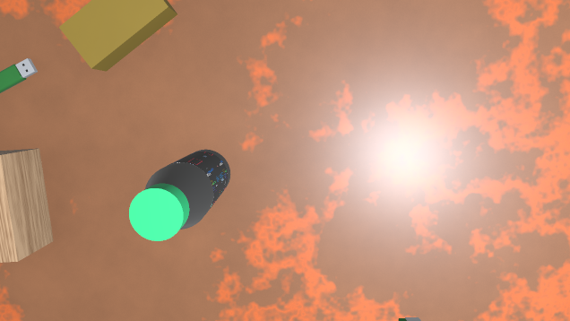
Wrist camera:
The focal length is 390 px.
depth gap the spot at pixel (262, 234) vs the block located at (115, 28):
0.048 metres
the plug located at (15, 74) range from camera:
0.327 metres
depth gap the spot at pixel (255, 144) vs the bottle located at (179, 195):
0.120 metres
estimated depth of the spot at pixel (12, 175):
0.308 metres
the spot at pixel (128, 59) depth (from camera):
0.331 metres
